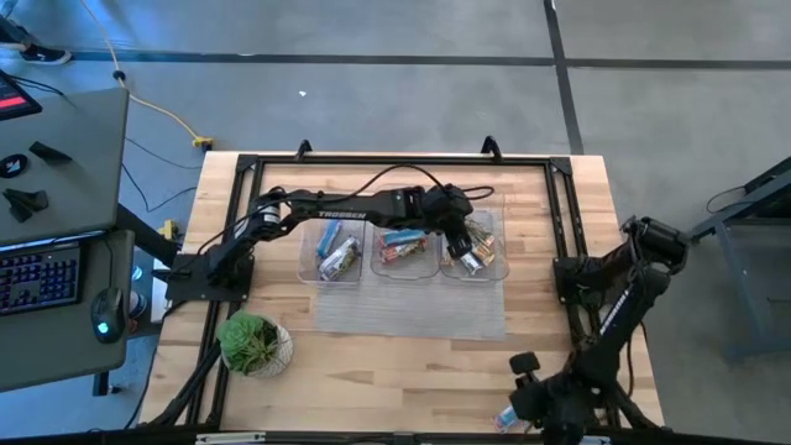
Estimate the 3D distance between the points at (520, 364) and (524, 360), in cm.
1.4
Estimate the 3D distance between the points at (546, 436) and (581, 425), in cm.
13.7
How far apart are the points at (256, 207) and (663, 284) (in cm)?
71.4
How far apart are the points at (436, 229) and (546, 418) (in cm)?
44.3
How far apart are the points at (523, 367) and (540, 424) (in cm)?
11.1
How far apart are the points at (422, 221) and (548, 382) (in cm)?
39.9
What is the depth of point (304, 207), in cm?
71.6
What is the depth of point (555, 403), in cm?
70.1
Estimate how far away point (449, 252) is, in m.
0.89
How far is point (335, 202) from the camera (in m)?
0.74
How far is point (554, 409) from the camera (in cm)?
69.3
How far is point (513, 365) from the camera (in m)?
0.84
